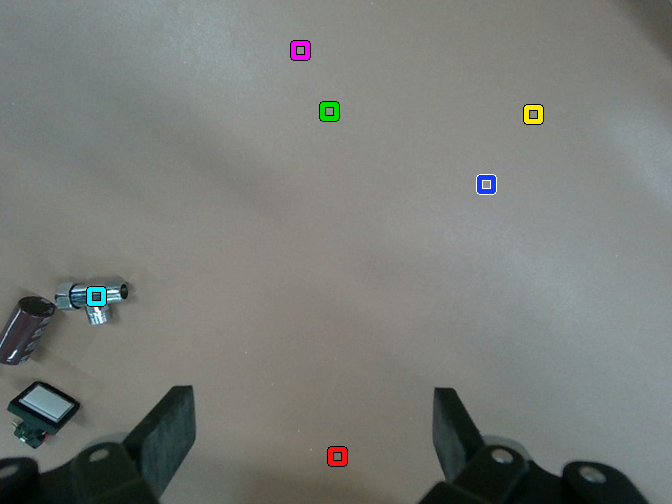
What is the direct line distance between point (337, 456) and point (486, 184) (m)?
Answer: 0.31 m.
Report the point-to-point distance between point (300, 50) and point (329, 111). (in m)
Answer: 0.05 m.
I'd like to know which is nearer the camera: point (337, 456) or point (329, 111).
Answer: Point (329, 111).
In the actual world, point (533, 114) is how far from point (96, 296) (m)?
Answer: 0.42 m.
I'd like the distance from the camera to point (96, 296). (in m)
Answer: 0.37 m.
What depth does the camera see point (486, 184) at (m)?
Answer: 0.36 m.
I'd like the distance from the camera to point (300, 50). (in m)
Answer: 0.34 m.
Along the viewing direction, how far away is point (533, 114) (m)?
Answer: 0.35 m.
